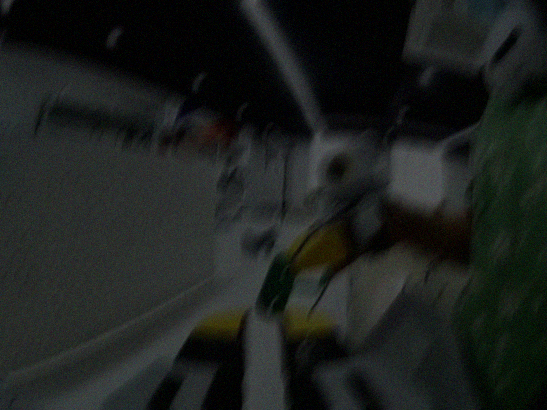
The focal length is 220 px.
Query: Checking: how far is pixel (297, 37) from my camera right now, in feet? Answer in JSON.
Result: {"value_ft": 7.0}
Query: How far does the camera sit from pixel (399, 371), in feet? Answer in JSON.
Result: {"value_ft": 0.7}
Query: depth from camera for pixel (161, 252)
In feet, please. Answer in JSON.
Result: {"value_ft": 1.4}
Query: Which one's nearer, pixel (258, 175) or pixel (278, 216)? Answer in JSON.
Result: {"value": "pixel (278, 216)"}
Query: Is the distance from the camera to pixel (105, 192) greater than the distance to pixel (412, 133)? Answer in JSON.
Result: {"value": false}
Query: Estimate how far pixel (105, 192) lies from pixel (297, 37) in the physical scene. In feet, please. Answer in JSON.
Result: {"value_ft": 9.3}
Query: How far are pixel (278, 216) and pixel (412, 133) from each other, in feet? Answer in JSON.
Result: {"value_ft": 14.9}
